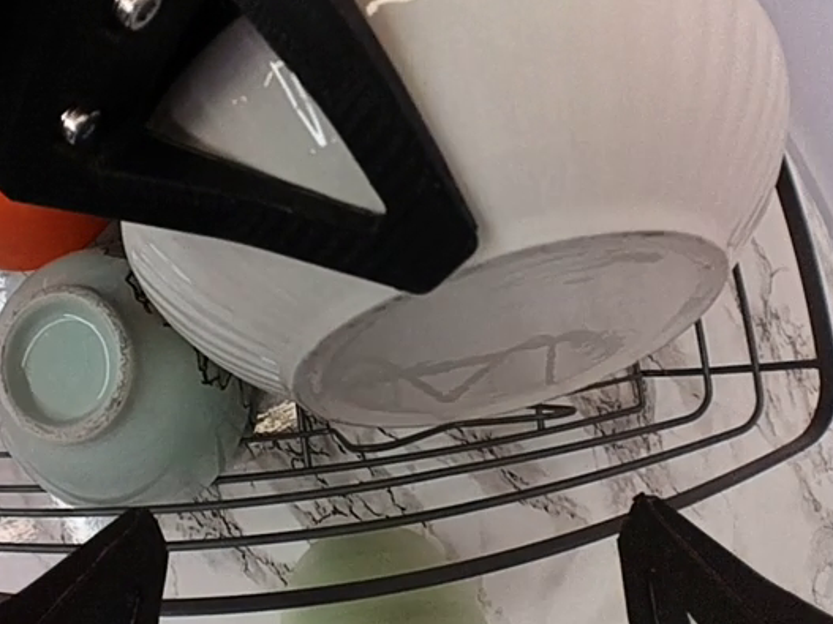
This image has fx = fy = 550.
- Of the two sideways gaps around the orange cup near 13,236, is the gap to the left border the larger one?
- No
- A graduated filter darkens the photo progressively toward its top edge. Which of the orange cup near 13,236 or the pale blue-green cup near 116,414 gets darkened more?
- The orange cup
